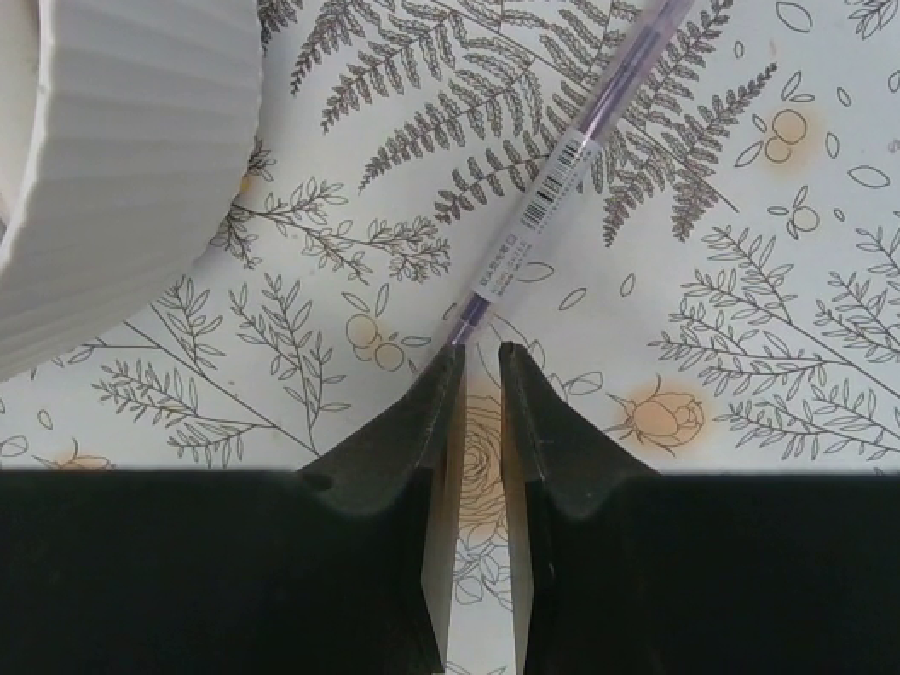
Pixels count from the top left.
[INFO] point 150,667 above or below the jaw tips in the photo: below
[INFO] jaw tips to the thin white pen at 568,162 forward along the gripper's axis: 4.6 centimetres
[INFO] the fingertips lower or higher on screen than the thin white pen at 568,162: lower
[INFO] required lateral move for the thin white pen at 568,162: right
